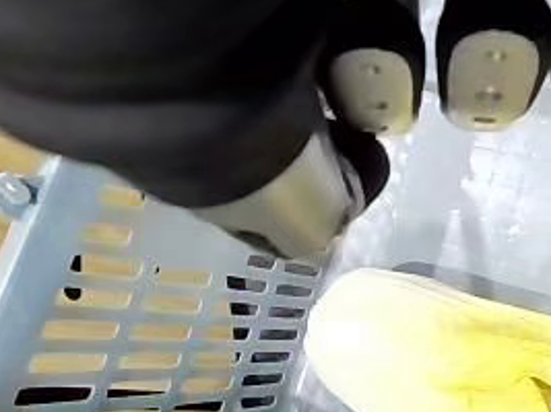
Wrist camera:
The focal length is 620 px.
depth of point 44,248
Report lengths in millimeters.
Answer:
around 299 mm
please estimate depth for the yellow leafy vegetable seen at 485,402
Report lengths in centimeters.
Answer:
around 31.7 cm
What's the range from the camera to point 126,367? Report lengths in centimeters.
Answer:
around 35.2 cm
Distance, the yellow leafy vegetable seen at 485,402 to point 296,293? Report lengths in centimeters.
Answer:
around 14.3 cm
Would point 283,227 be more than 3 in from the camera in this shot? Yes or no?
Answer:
yes
